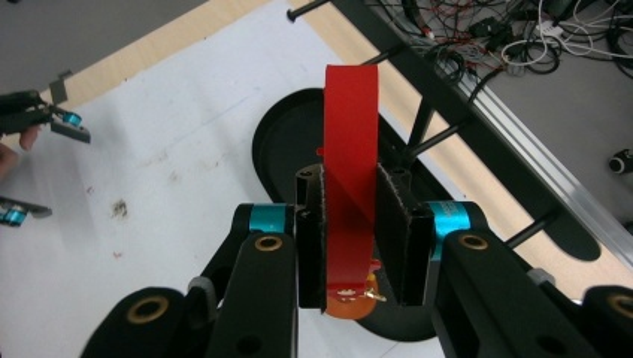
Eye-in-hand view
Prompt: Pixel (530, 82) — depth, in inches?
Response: It's 43.6 inches away.

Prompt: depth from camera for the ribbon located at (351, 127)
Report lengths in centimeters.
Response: About 9.3 centimeters from the camera.

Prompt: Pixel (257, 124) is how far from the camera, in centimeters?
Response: It's roughly 41.1 centimeters from the lens.

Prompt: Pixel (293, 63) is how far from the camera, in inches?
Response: That's 17.3 inches.

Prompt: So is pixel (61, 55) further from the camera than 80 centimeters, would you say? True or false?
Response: True.

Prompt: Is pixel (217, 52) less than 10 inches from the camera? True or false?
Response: False.

